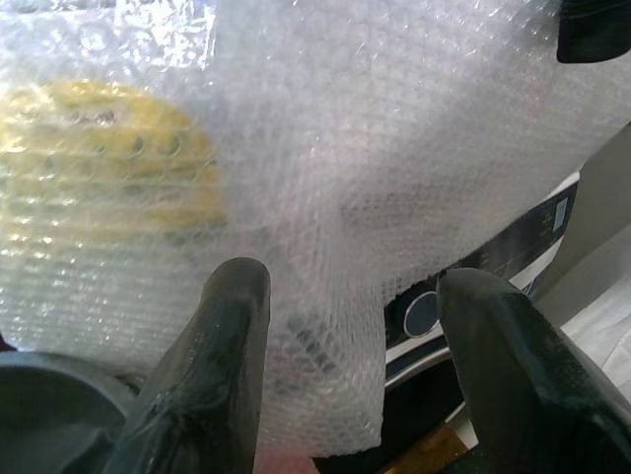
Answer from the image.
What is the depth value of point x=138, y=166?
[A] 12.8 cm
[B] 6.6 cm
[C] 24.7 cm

A

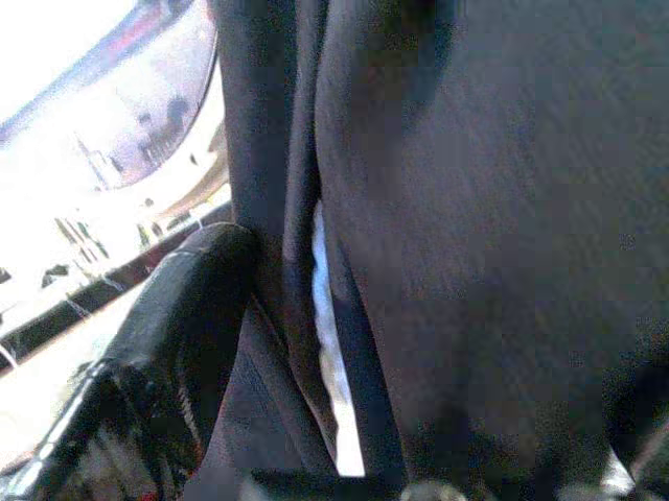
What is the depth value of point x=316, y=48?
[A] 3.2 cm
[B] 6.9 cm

B

